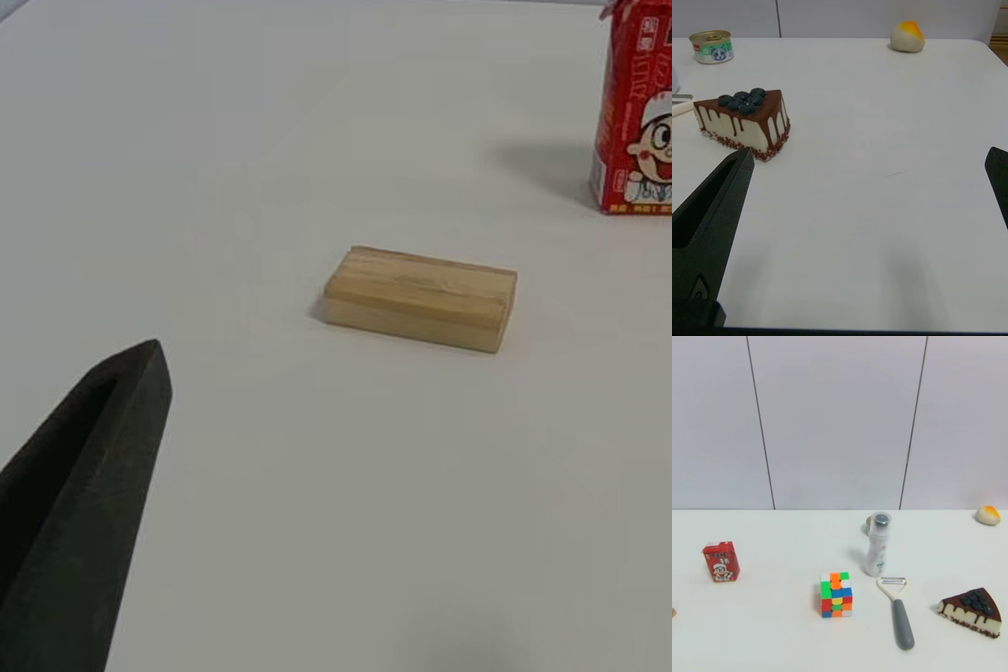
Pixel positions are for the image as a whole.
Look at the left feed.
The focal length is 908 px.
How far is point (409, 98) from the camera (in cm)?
46.4
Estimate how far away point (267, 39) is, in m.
0.525
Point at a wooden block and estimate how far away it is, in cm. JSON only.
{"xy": [420, 299], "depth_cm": 30.0}
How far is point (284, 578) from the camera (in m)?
0.231
